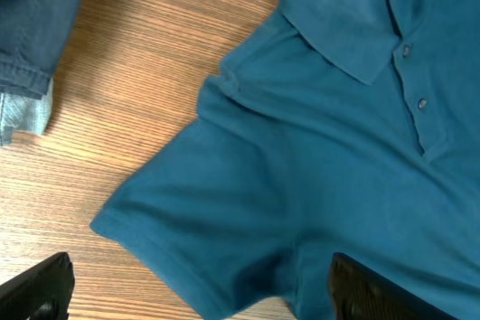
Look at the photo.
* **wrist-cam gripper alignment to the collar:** Right 0.130 meters, up 0.067 meters.
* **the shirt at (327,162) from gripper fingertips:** 0.236 meters.
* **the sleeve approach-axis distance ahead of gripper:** 0.151 meters.
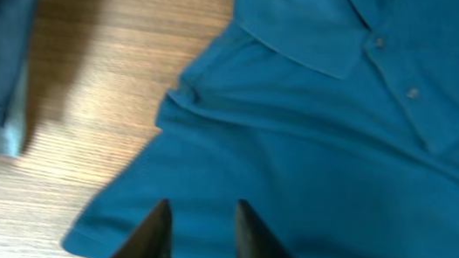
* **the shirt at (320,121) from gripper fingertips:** 0.204 meters.
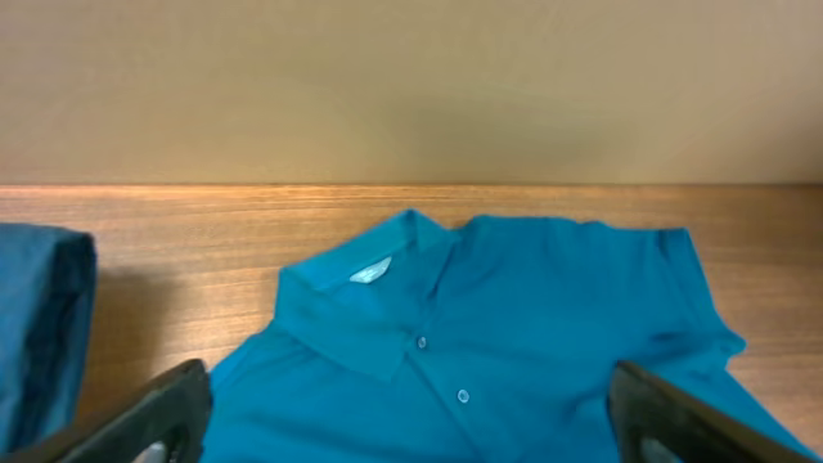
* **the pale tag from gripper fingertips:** 0.330 meters.
